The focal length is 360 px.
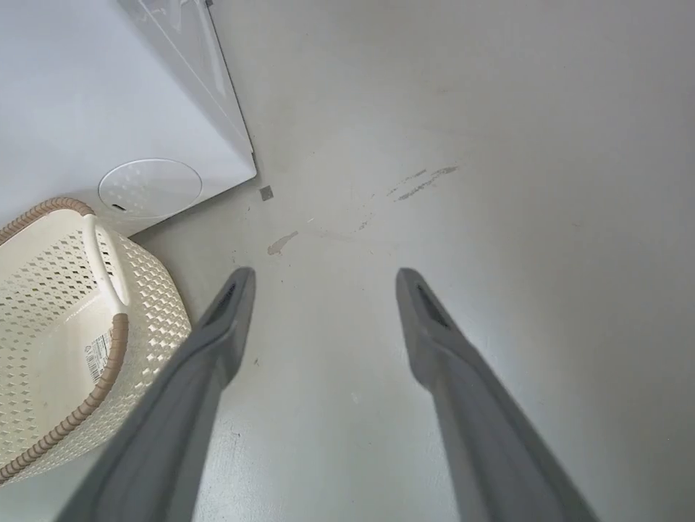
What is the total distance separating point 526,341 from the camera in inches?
14.39

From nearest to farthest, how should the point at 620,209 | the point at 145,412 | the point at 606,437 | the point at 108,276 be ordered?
the point at 145,412 < the point at 108,276 < the point at 606,437 < the point at 620,209

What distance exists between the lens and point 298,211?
1.494ft

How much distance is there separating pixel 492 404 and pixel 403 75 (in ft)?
1.64

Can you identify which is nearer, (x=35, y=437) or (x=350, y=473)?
(x=350, y=473)

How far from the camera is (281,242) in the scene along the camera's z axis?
0.45 metres

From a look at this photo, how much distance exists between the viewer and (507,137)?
43.0 centimetres

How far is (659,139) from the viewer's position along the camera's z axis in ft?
1.29

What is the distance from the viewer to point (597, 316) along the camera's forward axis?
36.0 centimetres

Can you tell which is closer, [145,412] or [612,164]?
[145,412]

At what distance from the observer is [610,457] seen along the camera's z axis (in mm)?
325

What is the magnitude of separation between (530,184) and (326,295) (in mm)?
259

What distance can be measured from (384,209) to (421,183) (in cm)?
5.5

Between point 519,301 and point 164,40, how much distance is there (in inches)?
16.27

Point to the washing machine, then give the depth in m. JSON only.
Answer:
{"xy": [34, 109], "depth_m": 0.256}

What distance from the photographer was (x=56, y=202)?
0.33 meters

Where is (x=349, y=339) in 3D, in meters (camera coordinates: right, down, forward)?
(0.001, 0.087, 0.395)

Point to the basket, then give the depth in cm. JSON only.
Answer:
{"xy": [34, 348], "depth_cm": 45.0}

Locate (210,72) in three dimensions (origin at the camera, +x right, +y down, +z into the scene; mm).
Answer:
(-168, -231, 415)
